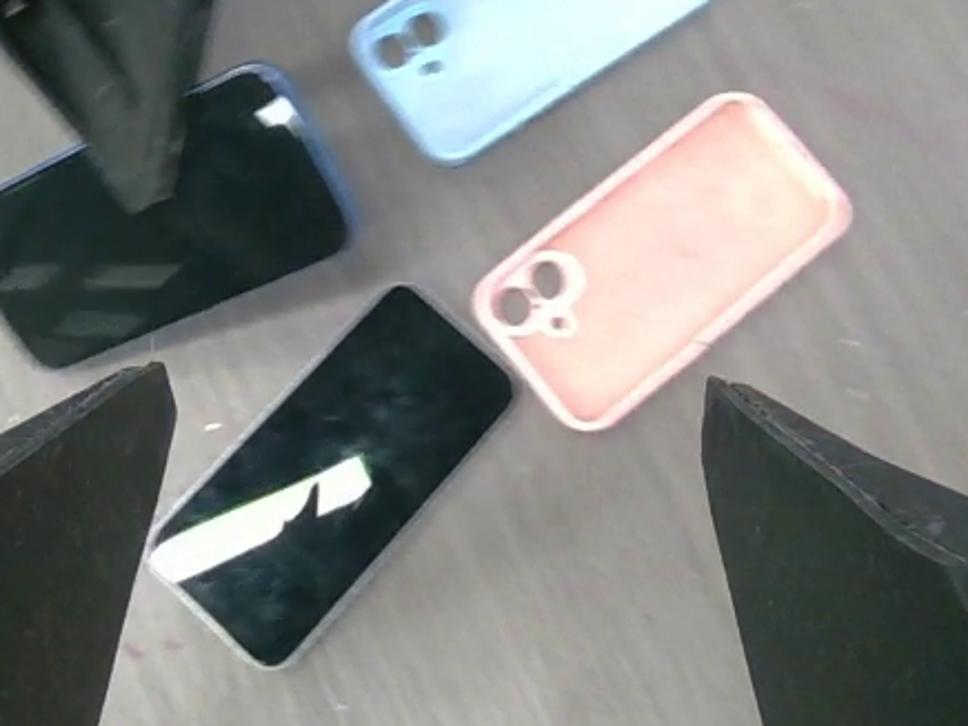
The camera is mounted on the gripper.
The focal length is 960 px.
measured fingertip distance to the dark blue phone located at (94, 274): 233 millimeters
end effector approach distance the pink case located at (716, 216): 198 millimeters
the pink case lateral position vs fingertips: Right by 115 millimeters
